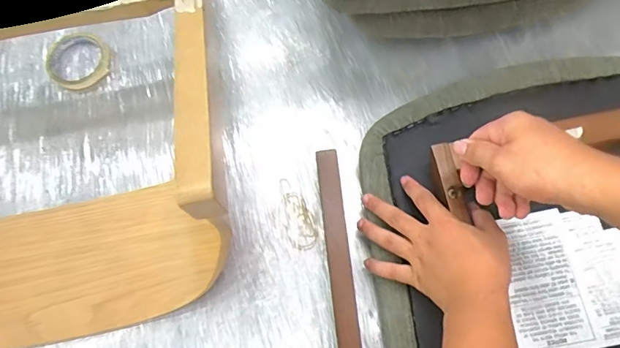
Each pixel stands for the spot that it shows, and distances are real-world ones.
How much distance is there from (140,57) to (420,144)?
453 millimetres

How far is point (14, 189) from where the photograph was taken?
0.67 meters

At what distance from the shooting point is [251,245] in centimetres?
61.3

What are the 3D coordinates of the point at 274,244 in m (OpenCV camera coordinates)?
(-0.047, 0.094, 0.613)

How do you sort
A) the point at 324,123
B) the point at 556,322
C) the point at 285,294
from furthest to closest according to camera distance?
the point at 324,123, the point at 285,294, the point at 556,322

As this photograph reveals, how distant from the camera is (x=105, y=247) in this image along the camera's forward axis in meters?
0.59

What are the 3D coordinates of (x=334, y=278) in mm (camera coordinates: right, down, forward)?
(29, 123, 542)

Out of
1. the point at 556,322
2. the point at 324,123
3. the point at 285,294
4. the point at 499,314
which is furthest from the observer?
the point at 324,123

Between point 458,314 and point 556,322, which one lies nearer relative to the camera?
point 458,314

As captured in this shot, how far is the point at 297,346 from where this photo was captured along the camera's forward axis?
1.880ft

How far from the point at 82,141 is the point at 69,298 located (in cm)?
23.2

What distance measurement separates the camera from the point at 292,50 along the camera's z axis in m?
0.70

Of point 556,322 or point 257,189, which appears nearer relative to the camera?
point 556,322

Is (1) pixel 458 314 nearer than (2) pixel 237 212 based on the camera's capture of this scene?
Yes

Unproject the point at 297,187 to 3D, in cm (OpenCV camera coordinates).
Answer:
(-1.7, 1.9, 63.1)

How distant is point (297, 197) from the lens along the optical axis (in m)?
0.63

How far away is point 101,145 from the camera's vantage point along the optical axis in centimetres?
68.7

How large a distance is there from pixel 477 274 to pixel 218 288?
32.3cm

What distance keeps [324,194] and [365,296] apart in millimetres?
142

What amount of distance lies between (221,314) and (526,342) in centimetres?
36.4

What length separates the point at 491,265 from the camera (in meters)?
0.46

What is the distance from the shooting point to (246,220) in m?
0.62

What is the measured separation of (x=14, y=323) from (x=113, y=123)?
0.30 m
